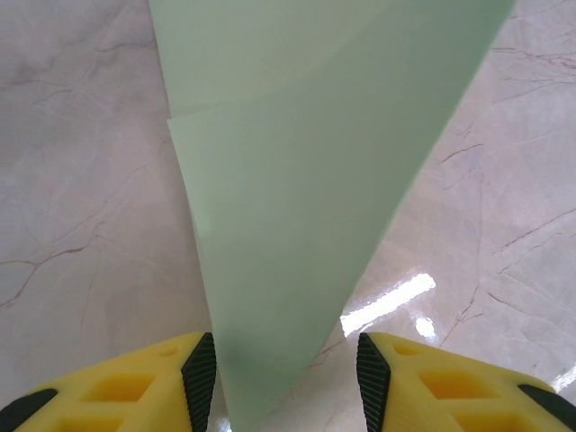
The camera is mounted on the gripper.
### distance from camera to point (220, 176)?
That's 10.5 cm.

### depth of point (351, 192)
11.5 cm from the camera.

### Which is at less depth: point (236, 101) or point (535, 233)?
That's point (236, 101).

